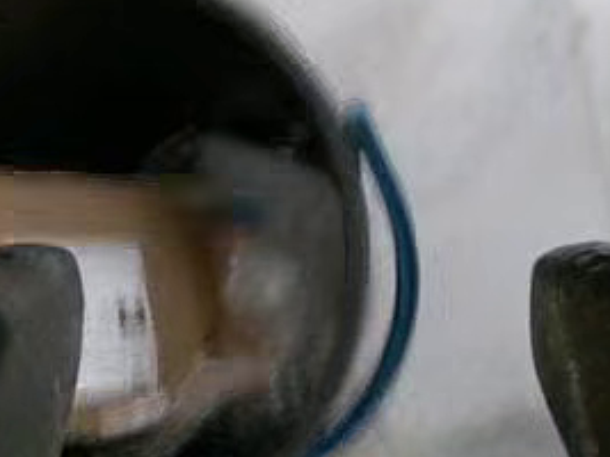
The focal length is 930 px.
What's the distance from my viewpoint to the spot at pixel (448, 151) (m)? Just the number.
0.664

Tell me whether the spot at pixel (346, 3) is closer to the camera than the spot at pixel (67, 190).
No.

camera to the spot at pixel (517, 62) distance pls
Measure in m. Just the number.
0.663

